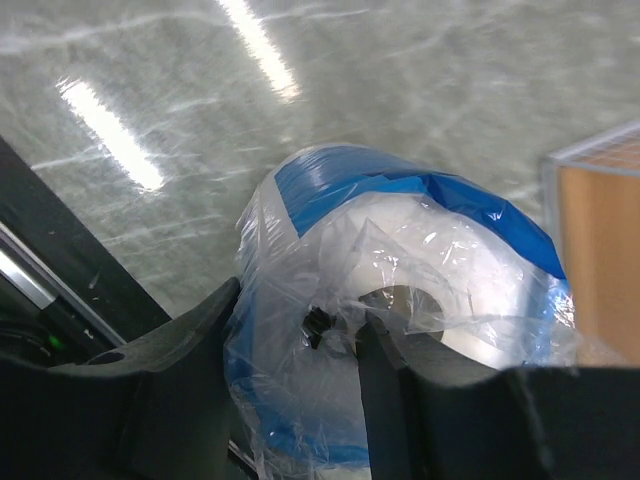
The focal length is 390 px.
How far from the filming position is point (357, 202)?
14.0cm

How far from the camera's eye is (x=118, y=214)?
0.23 metres

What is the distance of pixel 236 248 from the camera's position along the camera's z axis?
0.810ft

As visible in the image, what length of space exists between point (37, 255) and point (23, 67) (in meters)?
0.10

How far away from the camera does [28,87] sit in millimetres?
198

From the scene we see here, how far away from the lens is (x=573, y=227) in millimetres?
286

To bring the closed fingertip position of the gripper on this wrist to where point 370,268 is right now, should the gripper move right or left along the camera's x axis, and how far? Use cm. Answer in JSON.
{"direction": "right", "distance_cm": 2.4}

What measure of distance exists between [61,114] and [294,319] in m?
0.17

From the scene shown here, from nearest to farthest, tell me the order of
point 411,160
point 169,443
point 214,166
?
point 169,443 < point 214,166 < point 411,160

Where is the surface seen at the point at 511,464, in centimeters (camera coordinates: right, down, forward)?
(1.9, 2.2, 3.8)

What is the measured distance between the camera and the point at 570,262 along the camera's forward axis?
0.30m

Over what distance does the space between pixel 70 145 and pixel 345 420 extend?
0.20 m

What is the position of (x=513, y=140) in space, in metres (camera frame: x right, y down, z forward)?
(0.135, -0.071, 0.269)

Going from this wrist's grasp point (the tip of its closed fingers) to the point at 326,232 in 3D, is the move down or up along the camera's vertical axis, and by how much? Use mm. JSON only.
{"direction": "up", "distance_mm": 21}

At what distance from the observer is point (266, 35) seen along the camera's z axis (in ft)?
0.71

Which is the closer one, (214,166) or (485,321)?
(485,321)

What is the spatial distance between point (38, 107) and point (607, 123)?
366mm

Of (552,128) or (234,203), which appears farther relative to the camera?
(552,128)

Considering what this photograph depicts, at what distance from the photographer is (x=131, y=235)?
0.755 ft

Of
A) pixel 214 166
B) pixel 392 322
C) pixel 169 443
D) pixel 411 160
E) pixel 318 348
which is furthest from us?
pixel 411 160

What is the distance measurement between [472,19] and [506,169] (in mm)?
100

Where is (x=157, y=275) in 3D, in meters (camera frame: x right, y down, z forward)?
(-0.099, 0.020, 0.241)

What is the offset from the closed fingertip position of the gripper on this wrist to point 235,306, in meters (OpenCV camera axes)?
(-0.020, 0.003, -0.025)

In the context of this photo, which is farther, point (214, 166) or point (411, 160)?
point (411, 160)

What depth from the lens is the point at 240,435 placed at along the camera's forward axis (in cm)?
29.5

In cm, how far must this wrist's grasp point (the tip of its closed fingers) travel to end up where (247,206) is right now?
10.4

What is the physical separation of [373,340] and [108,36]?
204 mm
